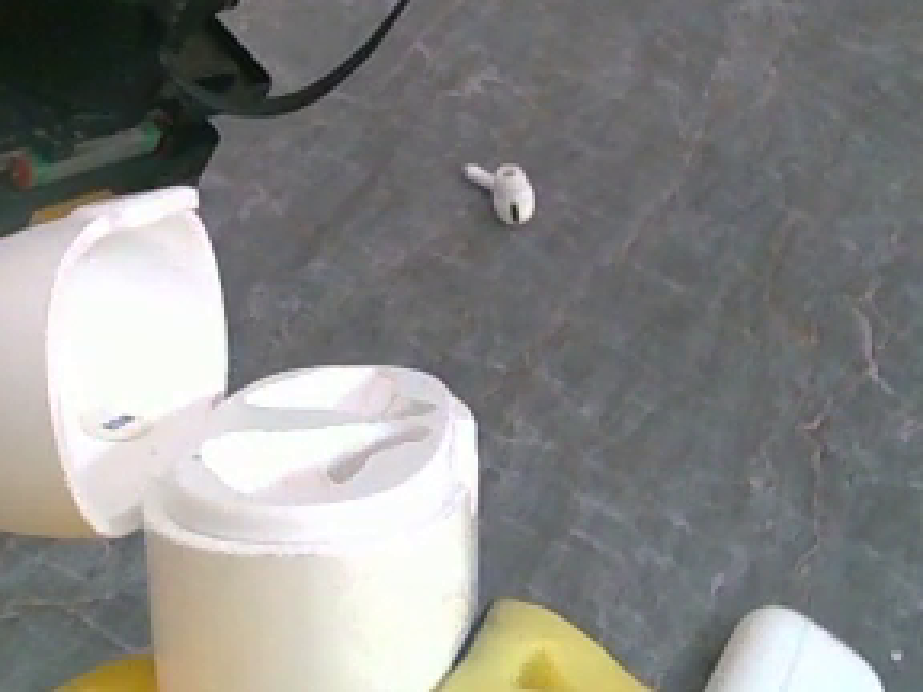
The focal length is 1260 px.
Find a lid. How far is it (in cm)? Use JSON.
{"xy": [68, 350], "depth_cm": 7.6}
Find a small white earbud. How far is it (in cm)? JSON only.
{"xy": [511, 187], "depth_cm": 46.6}
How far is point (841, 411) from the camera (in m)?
0.442
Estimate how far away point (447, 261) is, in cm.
45.3
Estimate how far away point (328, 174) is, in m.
0.472
